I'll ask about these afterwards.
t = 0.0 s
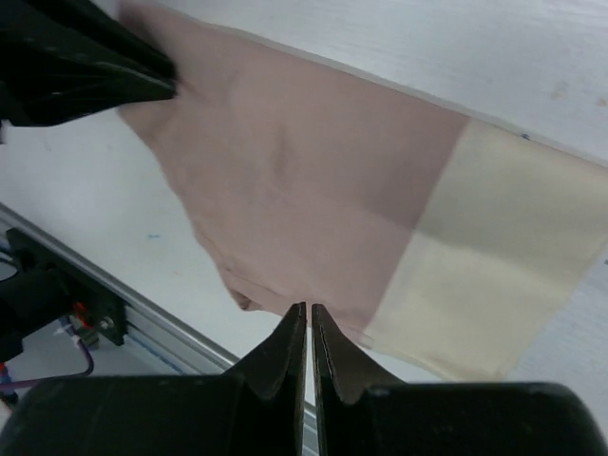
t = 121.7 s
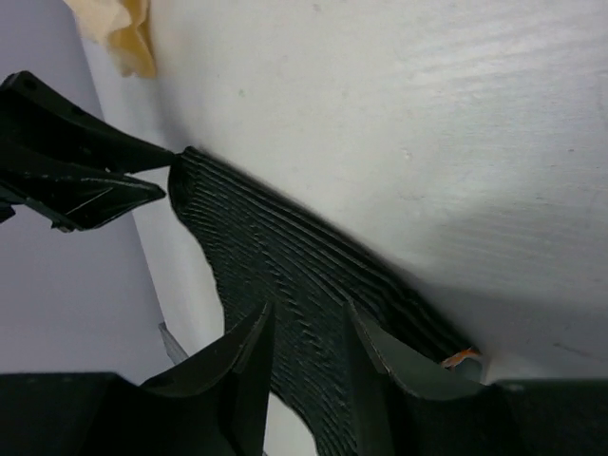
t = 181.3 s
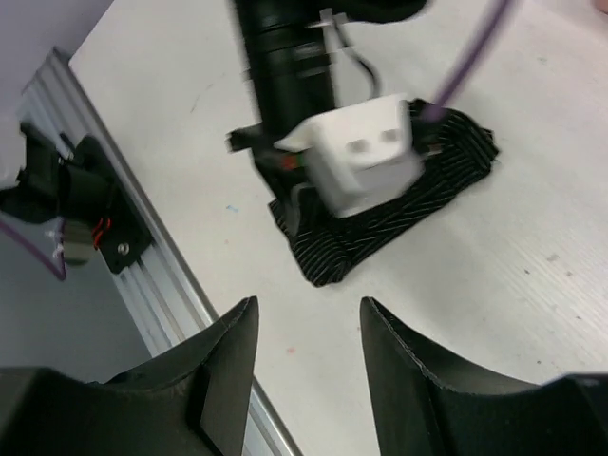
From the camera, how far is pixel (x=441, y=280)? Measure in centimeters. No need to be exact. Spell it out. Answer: Thirty-one centimetres.
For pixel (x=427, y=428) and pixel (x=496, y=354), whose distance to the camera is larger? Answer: Pixel (x=496, y=354).
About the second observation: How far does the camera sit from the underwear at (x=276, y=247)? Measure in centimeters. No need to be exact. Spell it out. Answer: Twenty-four centimetres.
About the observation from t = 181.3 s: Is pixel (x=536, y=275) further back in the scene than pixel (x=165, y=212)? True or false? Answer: False.
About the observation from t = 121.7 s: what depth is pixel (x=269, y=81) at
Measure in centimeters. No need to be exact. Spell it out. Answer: Twenty centimetres.
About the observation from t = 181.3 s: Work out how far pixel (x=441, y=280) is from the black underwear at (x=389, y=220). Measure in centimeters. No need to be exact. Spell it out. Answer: Seven centimetres.
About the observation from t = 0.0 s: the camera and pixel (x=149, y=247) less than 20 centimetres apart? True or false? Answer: False.
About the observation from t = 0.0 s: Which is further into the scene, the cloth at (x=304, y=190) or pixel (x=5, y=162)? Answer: Pixel (x=5, y=162).
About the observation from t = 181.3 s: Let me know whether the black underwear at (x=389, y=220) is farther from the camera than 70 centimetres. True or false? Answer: False.
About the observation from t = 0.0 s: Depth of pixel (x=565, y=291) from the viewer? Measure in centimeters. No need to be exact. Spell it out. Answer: Seventeen centimetres.
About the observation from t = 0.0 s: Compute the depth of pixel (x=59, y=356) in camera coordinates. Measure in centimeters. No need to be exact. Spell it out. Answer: Fifty-six centimetres.
